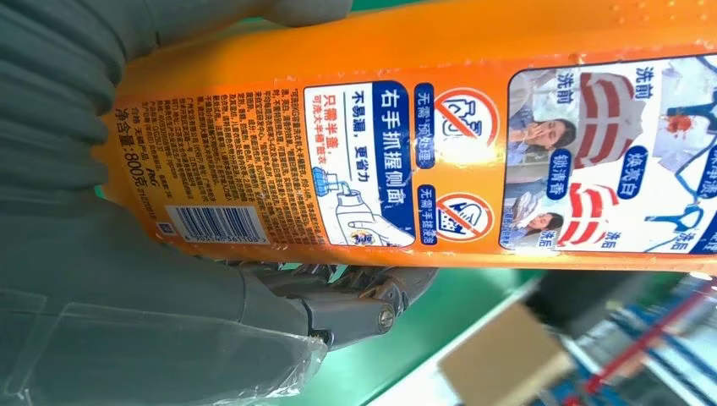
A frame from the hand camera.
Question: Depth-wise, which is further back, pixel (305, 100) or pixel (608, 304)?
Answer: pixel (608, 304)

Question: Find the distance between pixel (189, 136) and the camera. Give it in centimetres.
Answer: 10

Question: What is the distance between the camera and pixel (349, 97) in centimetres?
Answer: 9

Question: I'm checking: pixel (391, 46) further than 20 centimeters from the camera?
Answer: no

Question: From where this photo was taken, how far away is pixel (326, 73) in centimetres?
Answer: 9

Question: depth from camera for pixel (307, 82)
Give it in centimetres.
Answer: 9

